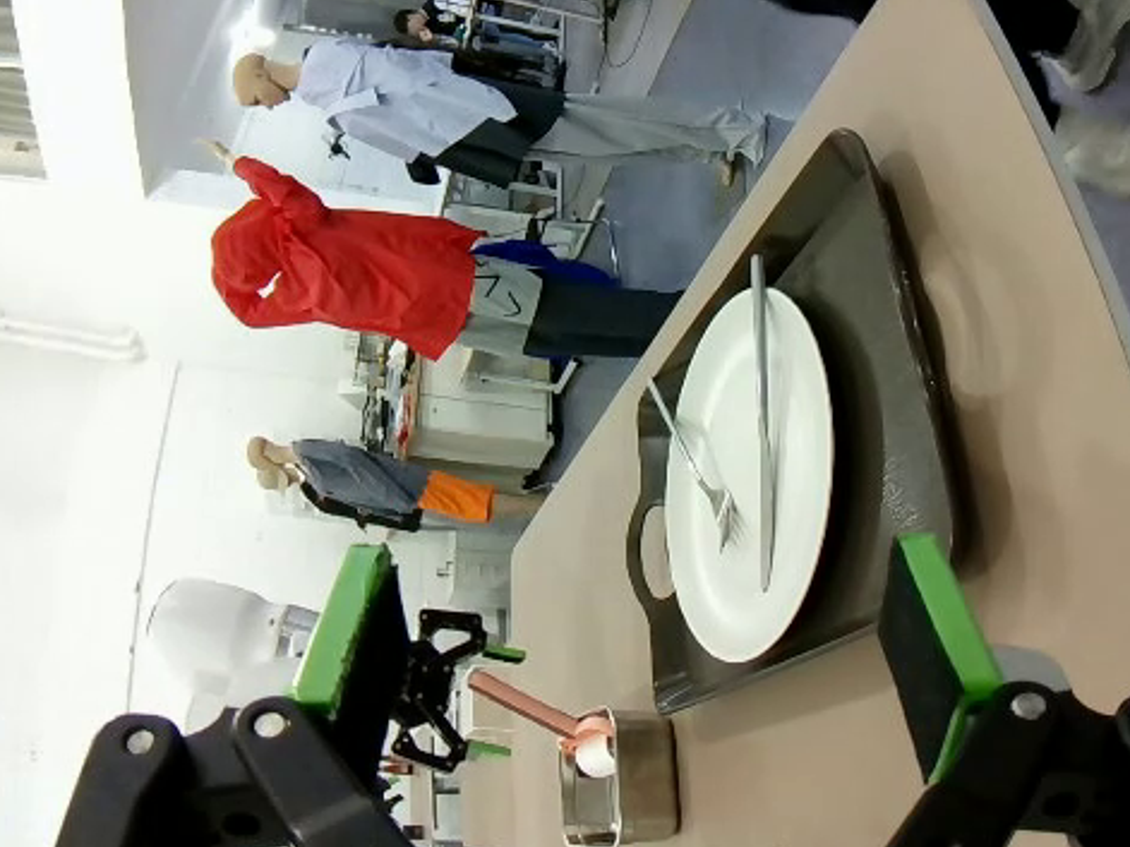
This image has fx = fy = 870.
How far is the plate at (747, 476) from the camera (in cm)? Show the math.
True span ≈ 21.7 cm
Edges: (740, 659), (754, 345)
Span in pixels = sqrt((754 - 740)^2 + (659 - 345)^2) = 314 px
Distance from the camera = focal length * true span / span in pixels = 870 * 21.7 / 314 = 60.1 cm
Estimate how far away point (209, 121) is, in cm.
449.5
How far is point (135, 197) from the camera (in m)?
4.37
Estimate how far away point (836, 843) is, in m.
0.44
